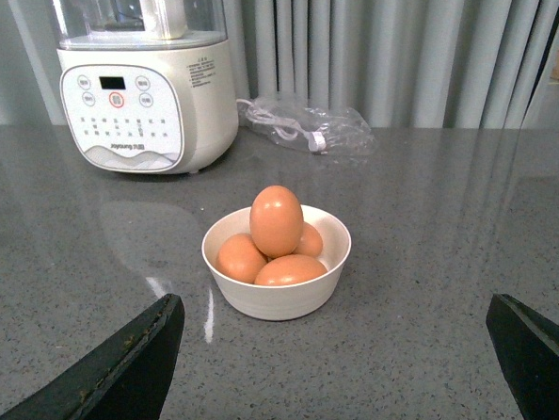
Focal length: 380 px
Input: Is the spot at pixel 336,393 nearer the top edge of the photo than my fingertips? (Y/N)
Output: N.
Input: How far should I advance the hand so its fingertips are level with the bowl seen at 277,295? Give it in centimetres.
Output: 12.5cm in the pointing direction.
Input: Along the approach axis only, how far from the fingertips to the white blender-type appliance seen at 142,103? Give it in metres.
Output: 0.376m from the fingertips.
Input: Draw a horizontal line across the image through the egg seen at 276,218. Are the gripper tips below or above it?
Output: In the image, the gripper tips are below the egg seen at 276,218.
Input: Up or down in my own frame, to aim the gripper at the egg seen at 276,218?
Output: Move the gripper down.
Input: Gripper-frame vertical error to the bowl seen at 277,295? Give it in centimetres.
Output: Go 10.7cm down.
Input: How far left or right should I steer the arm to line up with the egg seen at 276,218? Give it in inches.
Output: Roughly 1.0in left.
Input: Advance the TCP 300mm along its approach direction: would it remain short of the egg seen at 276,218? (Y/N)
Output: N
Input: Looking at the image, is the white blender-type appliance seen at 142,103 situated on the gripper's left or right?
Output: I'd say left.
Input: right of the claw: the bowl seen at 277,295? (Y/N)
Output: N
